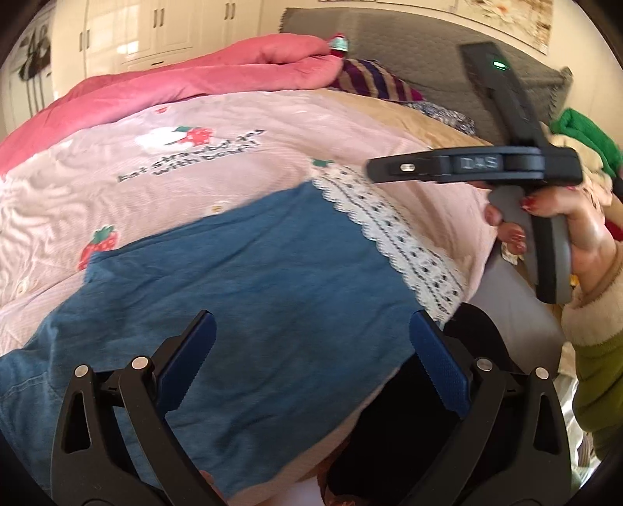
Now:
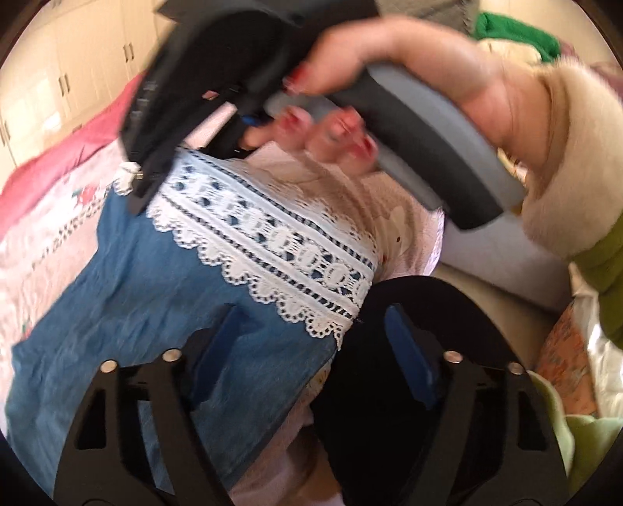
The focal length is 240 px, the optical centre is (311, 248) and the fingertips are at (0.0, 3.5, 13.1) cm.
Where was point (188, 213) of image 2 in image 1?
[376, 222]
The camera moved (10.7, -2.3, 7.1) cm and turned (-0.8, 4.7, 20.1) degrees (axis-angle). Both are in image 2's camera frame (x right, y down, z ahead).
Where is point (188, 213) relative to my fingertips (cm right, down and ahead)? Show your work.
Match in image 1: (376, 222)
Lens distortion: too large to triangulate
Estimated depth ≈ 14.2 cm
Right of the camera ≈ -8.1 cm
Down from the camera ≈ -2.3 cm
From the fingertips = (right, down, depth) - fingertips = (-8.1, -2.3, 14.2) - (0.0, 3.5, 13.1) = (-8.1, -5.8, 1.1) cm
Is that point where the fingertips would close? no
